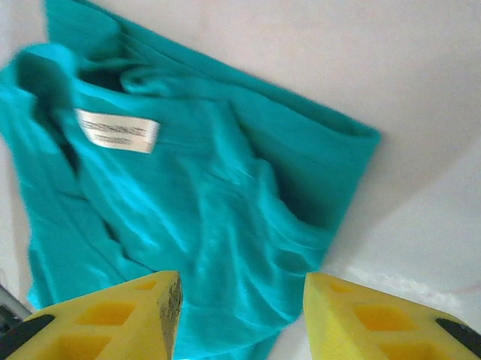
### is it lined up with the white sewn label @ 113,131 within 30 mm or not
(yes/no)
no

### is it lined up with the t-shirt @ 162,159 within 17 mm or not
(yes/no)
no

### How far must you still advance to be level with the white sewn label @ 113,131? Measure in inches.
2.7 in

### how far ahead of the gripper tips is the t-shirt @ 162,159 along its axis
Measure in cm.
6.5 cm

